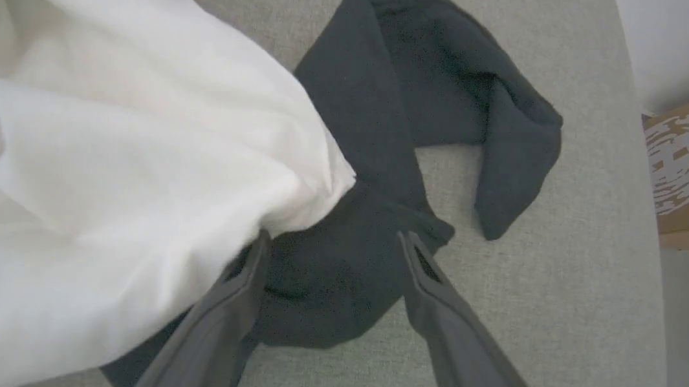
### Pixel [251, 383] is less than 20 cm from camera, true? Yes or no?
Yes

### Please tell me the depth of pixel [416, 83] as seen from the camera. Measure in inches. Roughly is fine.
7 in

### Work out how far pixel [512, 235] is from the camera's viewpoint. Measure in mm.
182 mm

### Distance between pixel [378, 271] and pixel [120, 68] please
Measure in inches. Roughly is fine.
6 in

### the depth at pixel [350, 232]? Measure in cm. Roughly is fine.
15 cm

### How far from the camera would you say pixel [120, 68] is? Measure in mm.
133 mm

